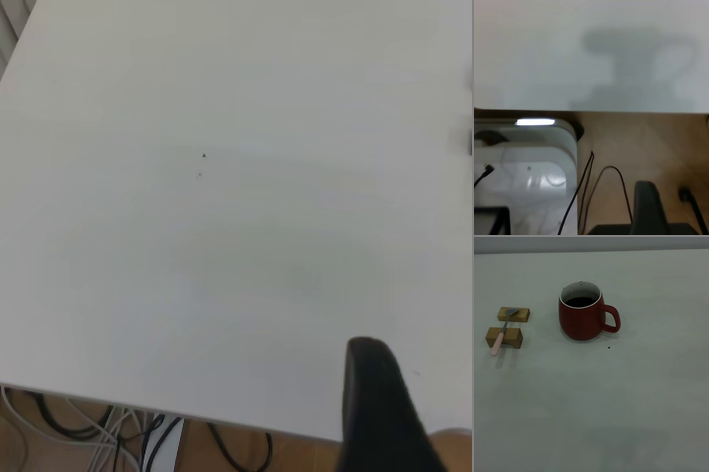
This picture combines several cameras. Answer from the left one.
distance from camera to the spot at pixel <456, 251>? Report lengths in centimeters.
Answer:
52.4 centimetres
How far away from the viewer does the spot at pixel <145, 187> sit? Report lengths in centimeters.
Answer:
55.9 centimetres
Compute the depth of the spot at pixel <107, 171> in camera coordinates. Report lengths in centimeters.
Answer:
56.8 centimetres
